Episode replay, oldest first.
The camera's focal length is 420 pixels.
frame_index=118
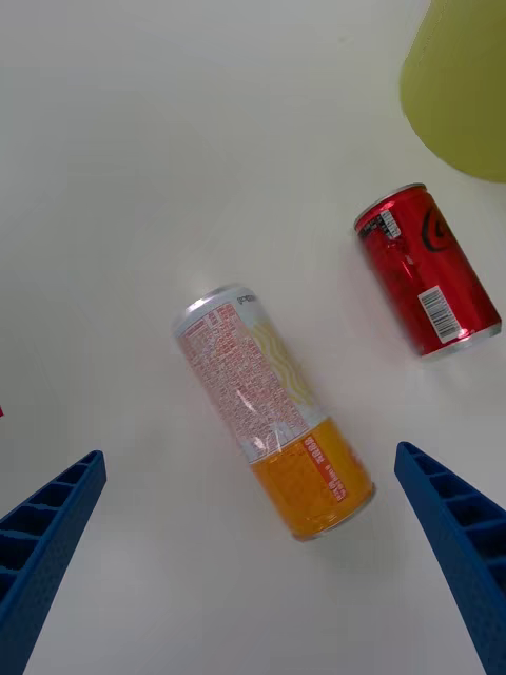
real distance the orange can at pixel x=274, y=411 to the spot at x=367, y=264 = 0.145 metres.
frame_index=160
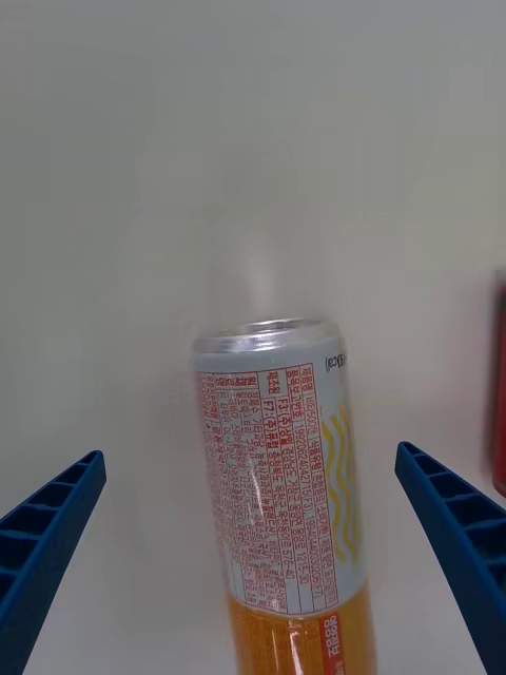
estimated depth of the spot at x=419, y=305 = 0.187 metres.
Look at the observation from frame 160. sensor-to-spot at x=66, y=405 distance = 0.152 metres.
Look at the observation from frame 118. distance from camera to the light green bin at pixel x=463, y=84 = 0.280 metres.
